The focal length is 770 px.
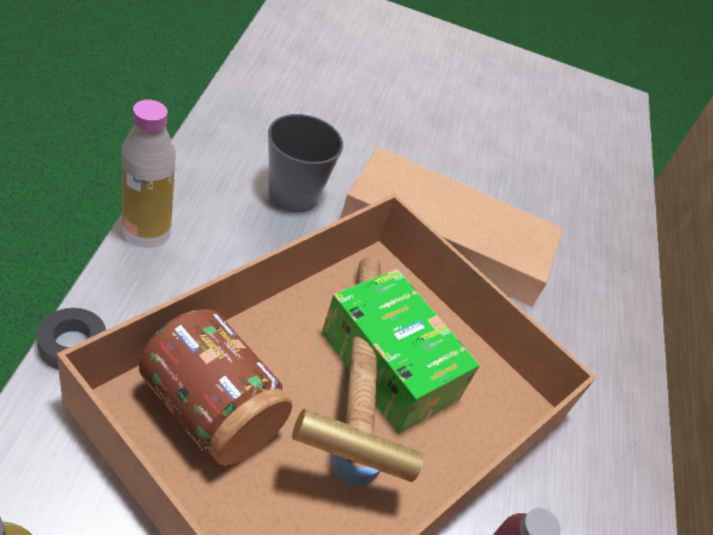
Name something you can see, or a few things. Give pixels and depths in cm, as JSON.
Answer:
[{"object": "hammer", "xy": [359, 414], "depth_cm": 65.8}, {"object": "cup", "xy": [296, 176], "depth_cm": 87.3}, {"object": "jar", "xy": [215, 385], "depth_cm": 64.2}]

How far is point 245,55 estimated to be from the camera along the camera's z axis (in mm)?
1116

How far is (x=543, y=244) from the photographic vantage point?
0.919m

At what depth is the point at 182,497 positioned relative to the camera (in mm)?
658

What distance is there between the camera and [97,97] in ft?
7.110

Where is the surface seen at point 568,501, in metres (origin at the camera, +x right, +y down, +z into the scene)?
(0.208, 0.230, 0.740)

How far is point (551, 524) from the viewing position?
0.601 metres

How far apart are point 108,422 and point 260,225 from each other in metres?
0.341

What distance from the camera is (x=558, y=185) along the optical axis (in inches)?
42.61

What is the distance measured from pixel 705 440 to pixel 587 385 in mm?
317

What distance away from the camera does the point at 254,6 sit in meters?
2.661

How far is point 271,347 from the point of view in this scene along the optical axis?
2.567ft

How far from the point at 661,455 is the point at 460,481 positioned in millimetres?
240

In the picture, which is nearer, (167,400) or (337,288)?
(167,400)

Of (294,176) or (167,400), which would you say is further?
(294,176)

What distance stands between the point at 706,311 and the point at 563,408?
17.91 inches

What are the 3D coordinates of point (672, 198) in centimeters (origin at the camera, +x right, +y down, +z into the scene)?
(55.6, -12.2, 133.5)
